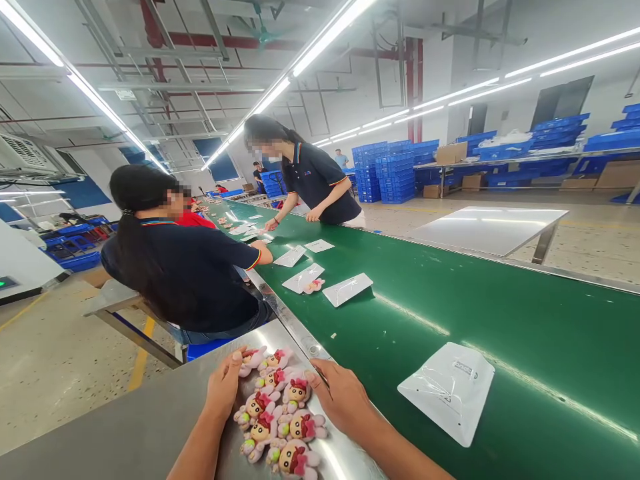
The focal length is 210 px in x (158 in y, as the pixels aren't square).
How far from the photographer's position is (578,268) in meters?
1.55

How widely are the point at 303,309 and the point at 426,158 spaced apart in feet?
14.25

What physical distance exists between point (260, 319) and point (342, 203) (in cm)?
87.9

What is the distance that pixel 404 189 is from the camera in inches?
150.51

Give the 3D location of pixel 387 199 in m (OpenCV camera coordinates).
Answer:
(1.271, -1.011, 3.957)

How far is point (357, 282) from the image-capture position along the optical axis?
0.61 meters

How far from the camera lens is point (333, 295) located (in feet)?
1.99

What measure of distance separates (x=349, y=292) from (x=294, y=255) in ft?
1.27

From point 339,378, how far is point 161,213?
767mm

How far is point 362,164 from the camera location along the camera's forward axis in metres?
3.78

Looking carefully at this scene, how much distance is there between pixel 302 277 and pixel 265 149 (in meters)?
0.88

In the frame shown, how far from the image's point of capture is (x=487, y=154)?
2.84m

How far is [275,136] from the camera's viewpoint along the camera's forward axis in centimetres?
104.3

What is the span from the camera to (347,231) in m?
1.28

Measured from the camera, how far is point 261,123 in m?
1.04

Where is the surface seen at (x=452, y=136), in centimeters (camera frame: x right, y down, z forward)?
(318.6, -330.1, 512.4)

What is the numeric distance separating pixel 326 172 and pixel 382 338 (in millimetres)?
969

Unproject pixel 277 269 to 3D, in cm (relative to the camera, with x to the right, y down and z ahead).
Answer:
(-17.4, 16.2, 84.7)
